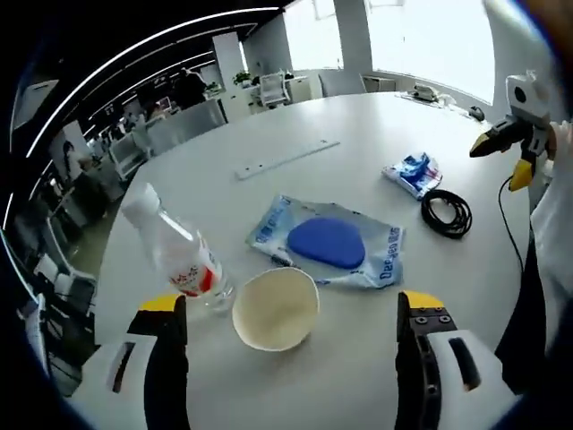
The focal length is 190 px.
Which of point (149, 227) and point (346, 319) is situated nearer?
point (149, 227)

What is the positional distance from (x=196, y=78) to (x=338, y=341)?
277.0 cm

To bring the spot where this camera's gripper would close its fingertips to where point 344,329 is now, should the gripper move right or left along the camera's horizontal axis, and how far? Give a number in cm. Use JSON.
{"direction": "right", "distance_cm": 6.0}

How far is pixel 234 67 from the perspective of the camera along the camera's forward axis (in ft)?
13.266

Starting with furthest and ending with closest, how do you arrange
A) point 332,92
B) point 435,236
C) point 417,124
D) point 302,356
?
point 332,92 → point 417,124 → point 435,236 → point 302,356

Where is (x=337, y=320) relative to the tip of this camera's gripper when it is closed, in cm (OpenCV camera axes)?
(5.5, 7.1, 6.1)

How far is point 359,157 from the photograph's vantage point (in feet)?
1.398

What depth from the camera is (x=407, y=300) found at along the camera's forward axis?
0.087 meters

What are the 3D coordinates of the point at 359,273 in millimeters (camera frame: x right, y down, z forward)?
(83, 75, 214)

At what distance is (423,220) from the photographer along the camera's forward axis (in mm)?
261

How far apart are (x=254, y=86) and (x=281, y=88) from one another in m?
0.467

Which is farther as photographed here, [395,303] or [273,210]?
[273,210]

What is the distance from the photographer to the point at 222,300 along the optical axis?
19.9cm

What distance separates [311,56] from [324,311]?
13.859 feet

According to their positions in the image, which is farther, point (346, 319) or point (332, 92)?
point (332, 92)

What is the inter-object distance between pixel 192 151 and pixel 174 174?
0.165 meters

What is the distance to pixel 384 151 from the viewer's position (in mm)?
436

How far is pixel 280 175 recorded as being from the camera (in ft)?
1.353

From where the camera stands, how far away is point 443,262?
20.2 cm

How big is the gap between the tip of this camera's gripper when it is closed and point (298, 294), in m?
0.031

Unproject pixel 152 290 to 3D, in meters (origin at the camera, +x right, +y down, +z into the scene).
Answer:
(-0.236, 0.132, 0.236)

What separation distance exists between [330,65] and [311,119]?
10.094 ft

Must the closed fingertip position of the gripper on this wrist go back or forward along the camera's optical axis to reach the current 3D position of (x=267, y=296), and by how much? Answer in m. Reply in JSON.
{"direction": "forward", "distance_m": 0.026}

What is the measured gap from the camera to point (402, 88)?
1.763 meters

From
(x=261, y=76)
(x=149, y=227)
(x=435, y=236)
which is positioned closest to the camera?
(x=149, y=227)

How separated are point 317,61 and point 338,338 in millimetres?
4090

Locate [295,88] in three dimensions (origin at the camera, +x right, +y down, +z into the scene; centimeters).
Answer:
(6.8, -217.6, 279.3)
